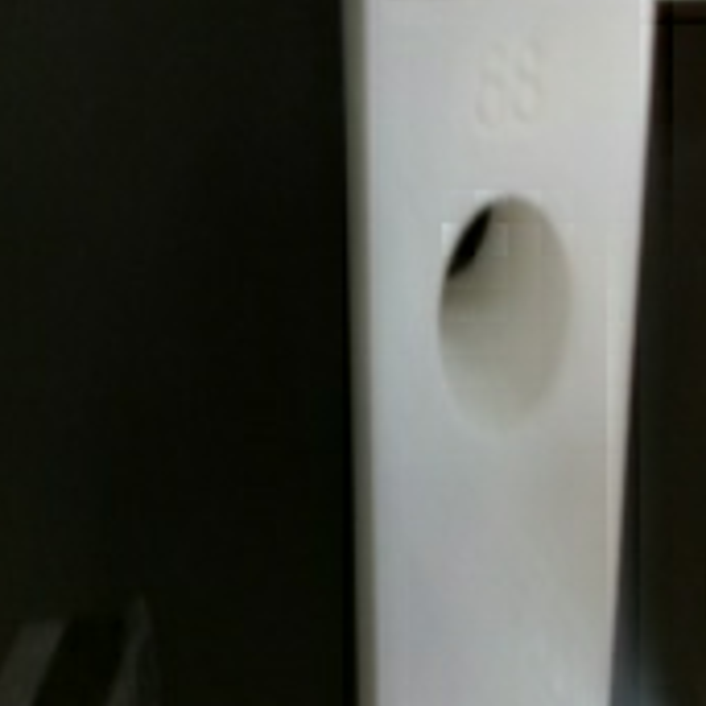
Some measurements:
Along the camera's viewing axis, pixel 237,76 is 9.2 cm out.
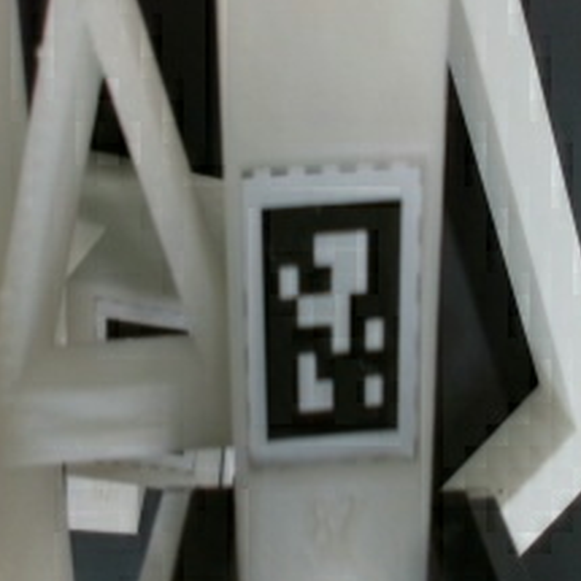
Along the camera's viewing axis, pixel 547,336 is 18.9 cm out.
